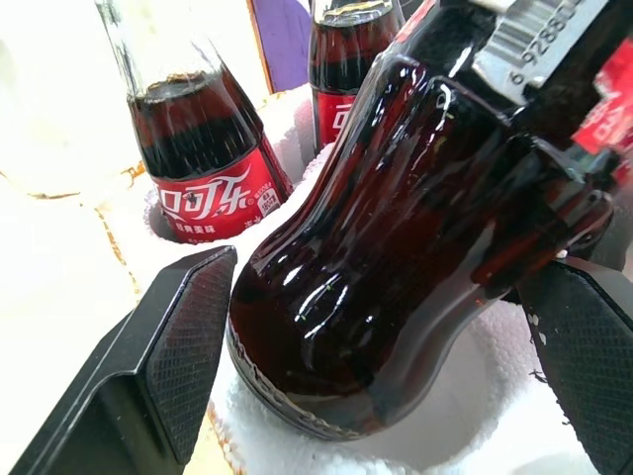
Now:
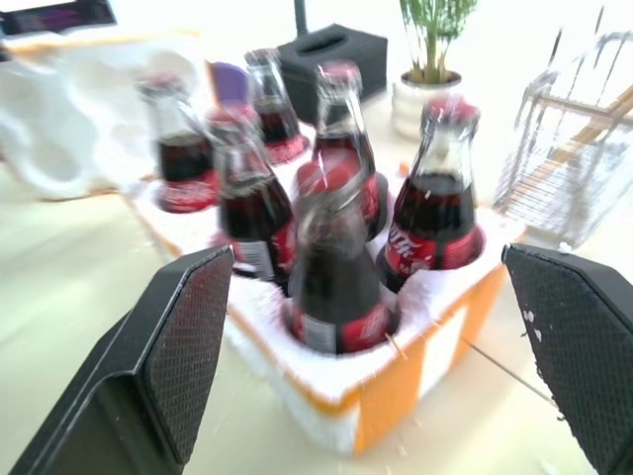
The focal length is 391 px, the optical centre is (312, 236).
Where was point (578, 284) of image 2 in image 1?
on the gripper
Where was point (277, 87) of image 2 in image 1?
out of view
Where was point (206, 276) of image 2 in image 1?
on the gripper
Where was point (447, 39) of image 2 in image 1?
out of view
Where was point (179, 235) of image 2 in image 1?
hidden
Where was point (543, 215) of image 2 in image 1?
out of view
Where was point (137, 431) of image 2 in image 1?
on the gripper
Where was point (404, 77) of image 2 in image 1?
out of view
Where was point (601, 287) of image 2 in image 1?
on the gripper
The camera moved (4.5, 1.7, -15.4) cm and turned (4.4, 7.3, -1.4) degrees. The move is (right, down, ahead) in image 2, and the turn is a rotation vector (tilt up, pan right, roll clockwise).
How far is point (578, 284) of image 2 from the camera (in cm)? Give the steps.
In image 1: it moves with the camera, so can't triangulate
Depth by eye ≈ 7.2 cm
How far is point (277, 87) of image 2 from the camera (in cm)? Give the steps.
In image 1: out of view, so can't triangulate
Depth by eye ≈ 31.8 cm
